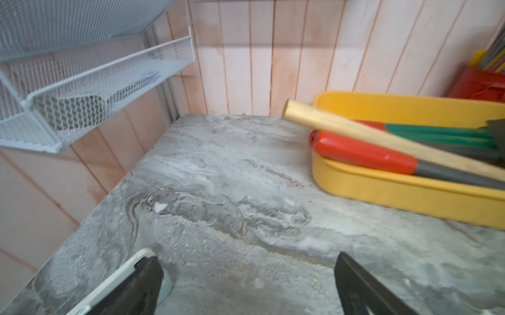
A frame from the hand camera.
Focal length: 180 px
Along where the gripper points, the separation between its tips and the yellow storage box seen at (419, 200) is 12 centimeters.
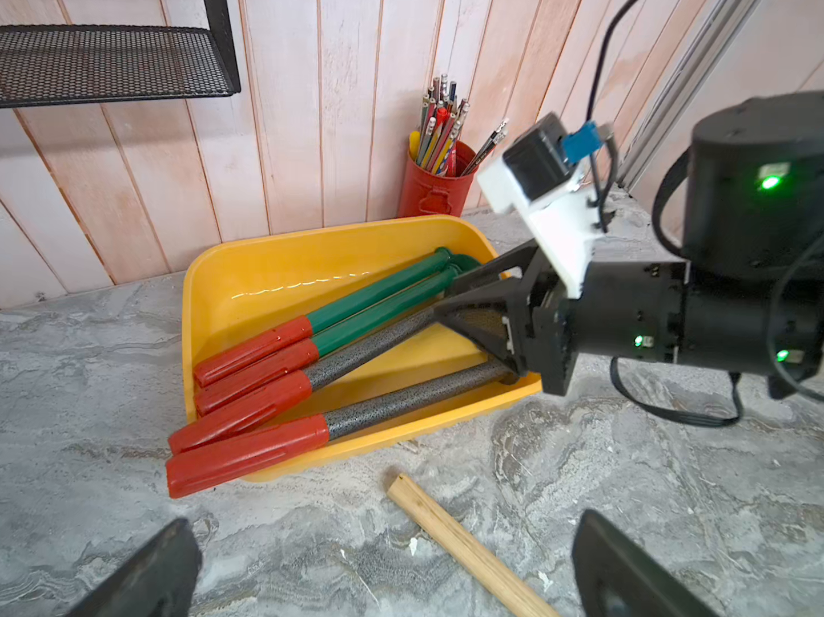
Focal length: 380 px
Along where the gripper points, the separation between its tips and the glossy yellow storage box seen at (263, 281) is 36 centimeters.
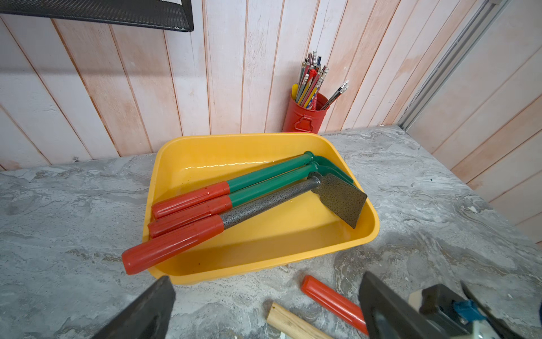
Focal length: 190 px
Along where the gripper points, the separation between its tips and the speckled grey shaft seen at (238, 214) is 16 centimeters.
